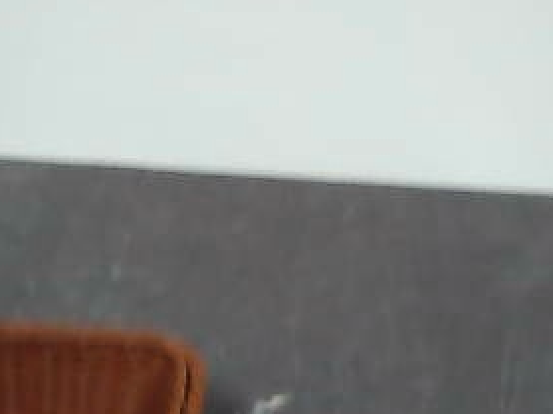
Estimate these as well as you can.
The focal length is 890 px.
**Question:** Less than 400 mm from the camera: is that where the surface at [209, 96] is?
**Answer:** No.

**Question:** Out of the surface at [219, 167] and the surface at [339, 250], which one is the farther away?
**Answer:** surface at [219, 167]

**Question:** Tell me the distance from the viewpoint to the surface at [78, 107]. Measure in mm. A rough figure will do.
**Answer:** 779

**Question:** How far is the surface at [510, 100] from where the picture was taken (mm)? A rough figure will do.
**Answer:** 766

